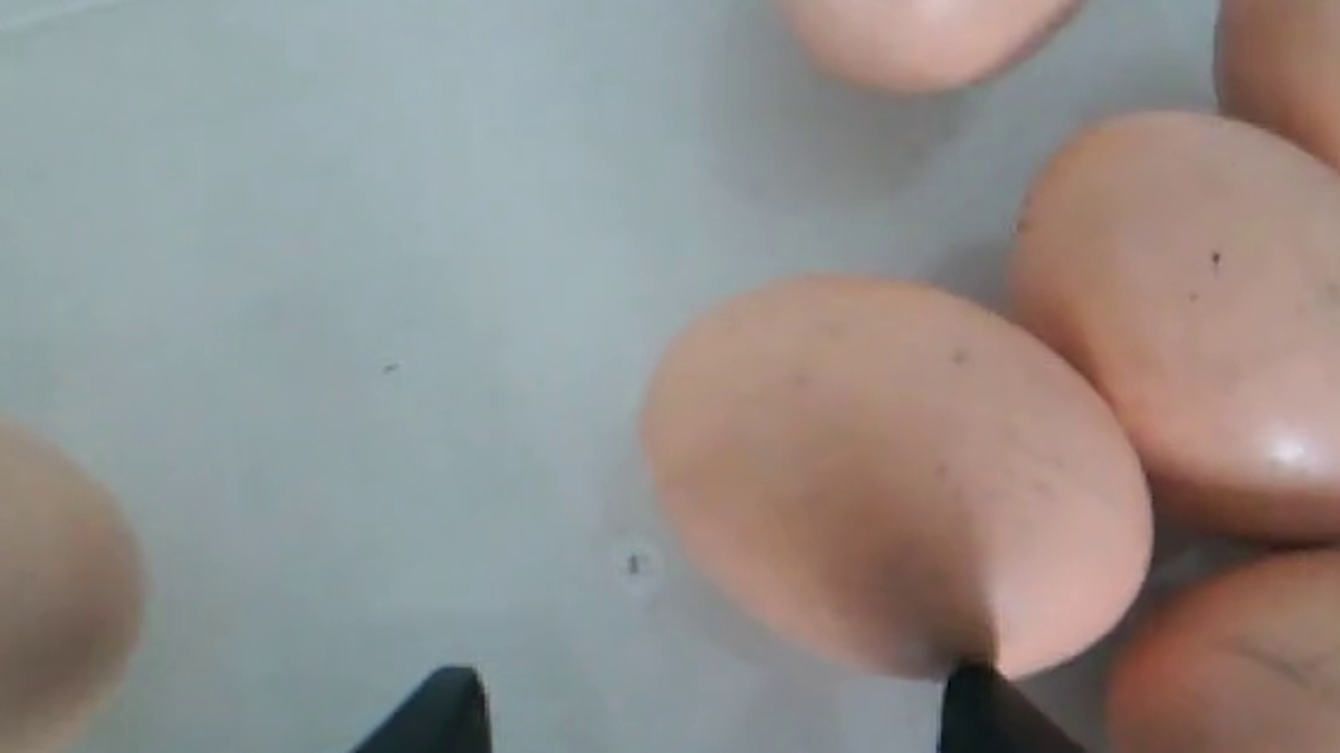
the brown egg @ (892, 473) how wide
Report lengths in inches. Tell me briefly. The brown egg @ (892, 473) measures 2.2 in across.
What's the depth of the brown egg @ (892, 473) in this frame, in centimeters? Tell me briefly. The camera is separated from the brown egg @ (892, 473) by 11.6 cm.
